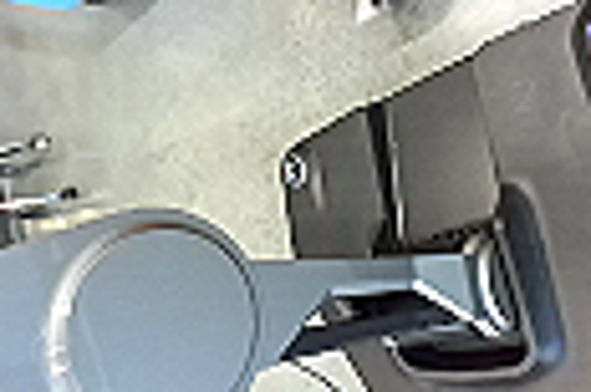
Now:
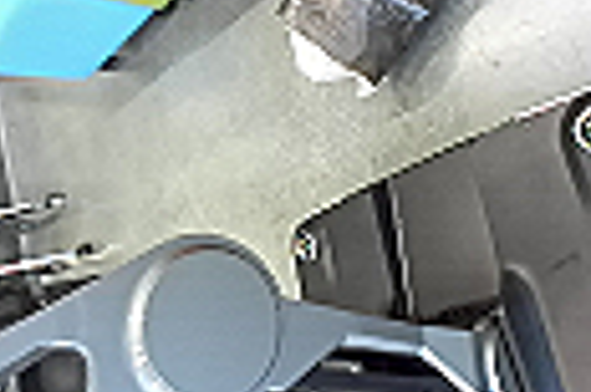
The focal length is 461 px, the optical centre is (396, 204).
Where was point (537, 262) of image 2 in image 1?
[539, 173]
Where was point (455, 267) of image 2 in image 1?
[451, 188]
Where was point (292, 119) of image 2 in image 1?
[287, 53]
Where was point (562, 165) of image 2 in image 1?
[573, 67]
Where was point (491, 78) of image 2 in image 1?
[498, 5]
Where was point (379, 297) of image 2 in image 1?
[369, 222]
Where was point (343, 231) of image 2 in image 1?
[335, 154]
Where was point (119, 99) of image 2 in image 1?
[106, 35]
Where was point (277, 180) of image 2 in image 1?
[268, 119]
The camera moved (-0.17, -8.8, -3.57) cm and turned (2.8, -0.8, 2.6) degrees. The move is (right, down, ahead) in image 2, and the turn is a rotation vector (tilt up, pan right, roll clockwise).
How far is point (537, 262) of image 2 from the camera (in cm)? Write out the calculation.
Same point in image 1: (539, 173)
Lens distortion: small
Corrected for the turn = (539, 173) rotated by (-2.8, 0.8, -2.6) degrees = (545, 189)
Parallax in y = 189 - 262 = -73 px
Pixels from centre = 189 - 204 = -15 px
Depth = (focal length * move down - pixels from centre * move ahead) / parallax = (461 * (-8.8) - (-15) * (-3.57)) / (-73) = (-4056.8 - 53.55) / (-73) = -4110.35 / (-73) = 56.3 cm
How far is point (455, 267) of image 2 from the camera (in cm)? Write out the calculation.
Same point in image 1: (451, 188)
Lens distortion: small
Corrected for the turn = (451, 188) rotated by (-2.8, 0.8, -2.6) degrees = (457, 208)
Parallax in y = 208 - 267 = -59 px
Pixels from centre = 208 - 204 = 4 px
Depth = (focal length * move down - pixels from centre * move ahead) / parallax = (461 * (-8.8) - 4 * (-3.57)) / (-59) = (-4056.8 - (-14.28)) / (-59) = -4042.52 / (-59) = 68.5 cm
